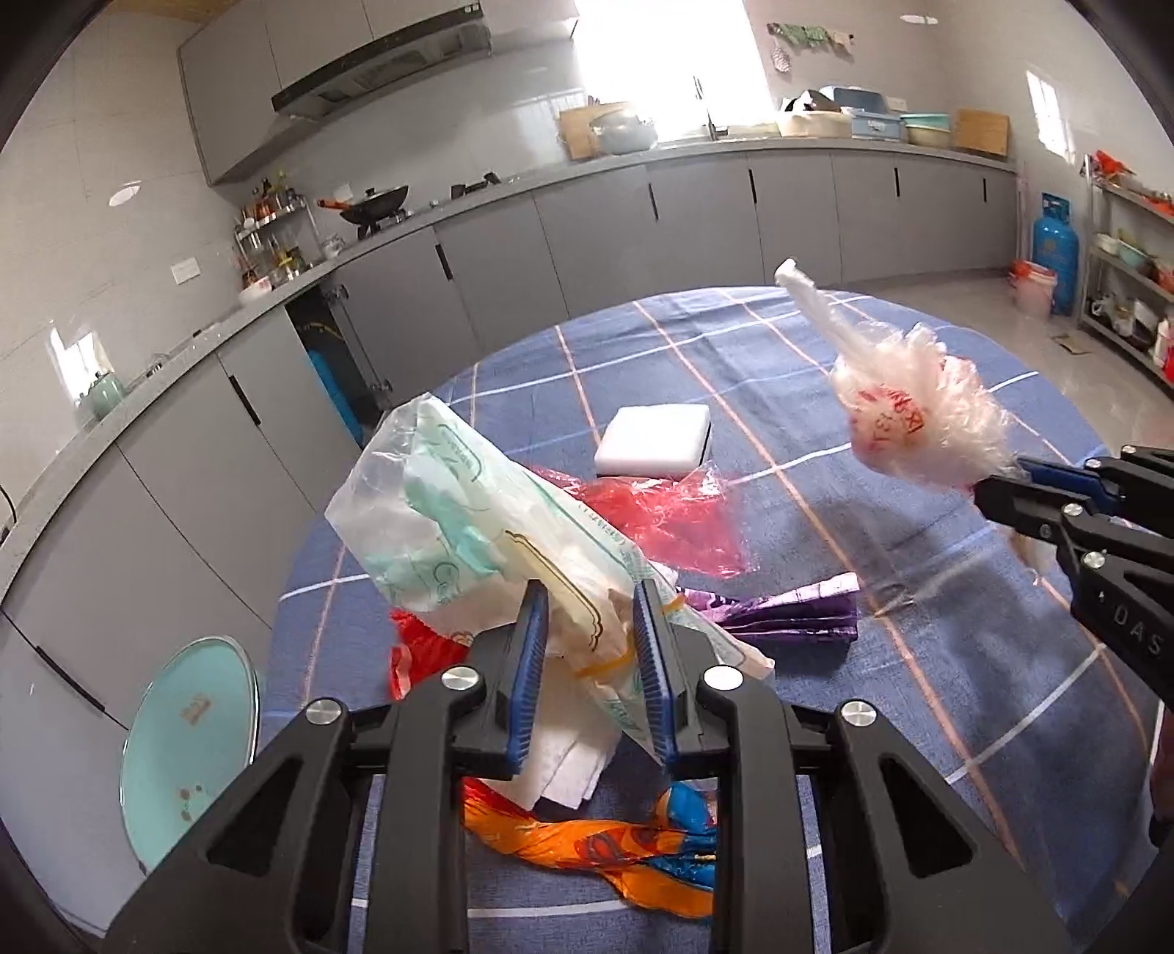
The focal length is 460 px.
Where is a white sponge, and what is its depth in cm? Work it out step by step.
Location: (652, 439)
Edges: (600, 441), (709, 441)
Apparent size = 709 − 600 = 109 px
Real size ≈ 6.0 cm
Distance from the camera = focal length × real size ÷ apparent size = 460 × 6.0 ÷ 109 = 25.3 cm
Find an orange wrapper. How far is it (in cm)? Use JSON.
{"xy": [587, 843], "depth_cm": 10.1}
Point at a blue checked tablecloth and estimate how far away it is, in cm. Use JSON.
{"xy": [916, 696], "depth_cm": 12.2}
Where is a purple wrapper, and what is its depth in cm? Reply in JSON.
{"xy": [792, 610], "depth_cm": 14.2}
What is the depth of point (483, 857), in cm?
11.4
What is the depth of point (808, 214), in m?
1.52
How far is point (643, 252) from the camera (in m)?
1.59
